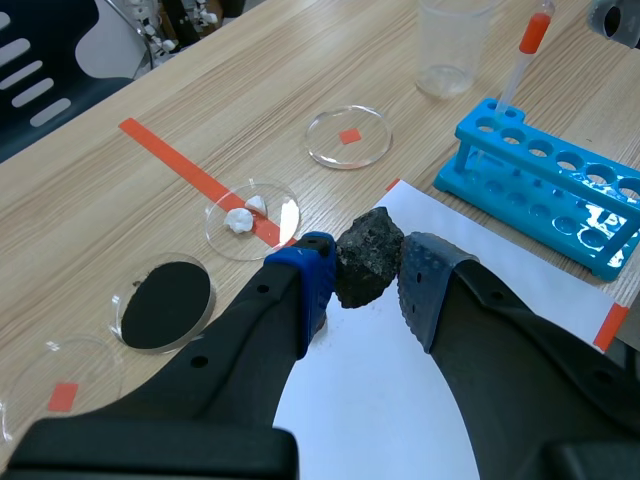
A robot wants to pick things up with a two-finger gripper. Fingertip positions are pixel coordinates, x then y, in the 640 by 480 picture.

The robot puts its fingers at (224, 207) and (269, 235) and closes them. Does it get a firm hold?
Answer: Yes

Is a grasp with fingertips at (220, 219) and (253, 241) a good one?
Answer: Yes

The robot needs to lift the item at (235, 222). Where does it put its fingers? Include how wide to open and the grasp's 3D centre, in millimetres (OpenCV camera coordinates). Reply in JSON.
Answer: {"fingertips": [[232, 201], [253, 250]], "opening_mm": 61, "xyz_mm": [-73, -20, 353]}

